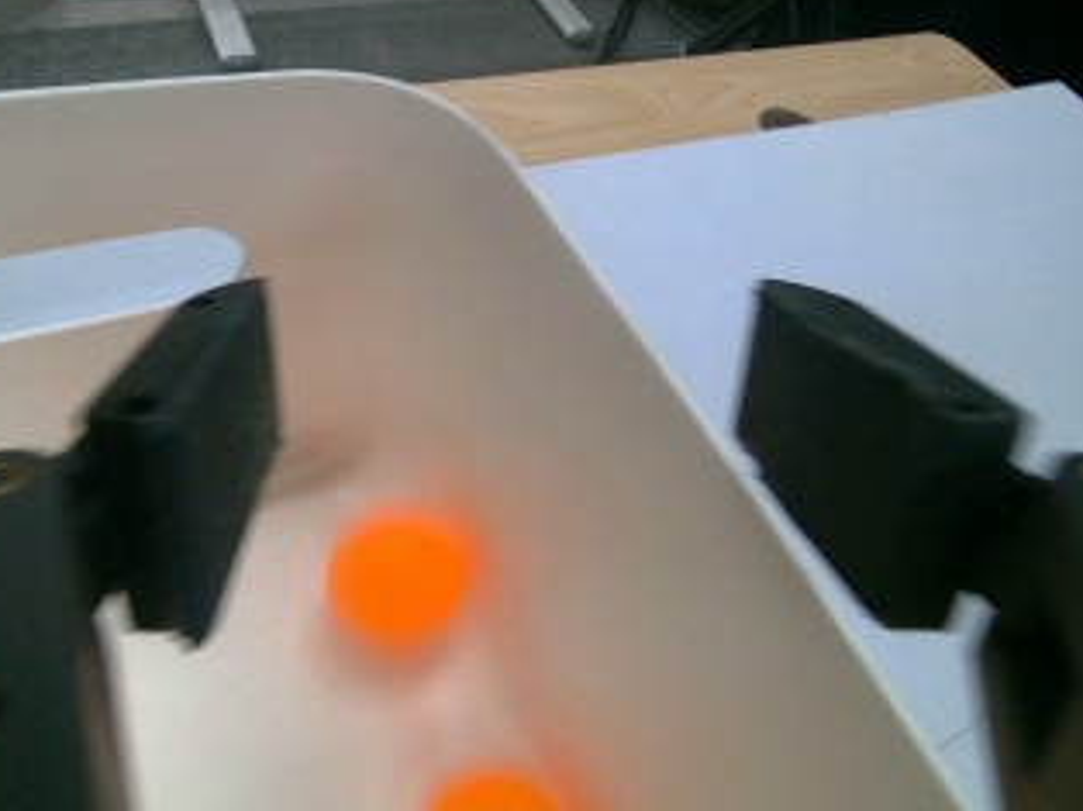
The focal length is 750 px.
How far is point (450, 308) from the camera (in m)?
0.184
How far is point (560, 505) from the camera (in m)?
0.170
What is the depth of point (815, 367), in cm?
9.3
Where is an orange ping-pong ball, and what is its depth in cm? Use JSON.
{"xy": [398, 578], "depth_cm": 23.5}
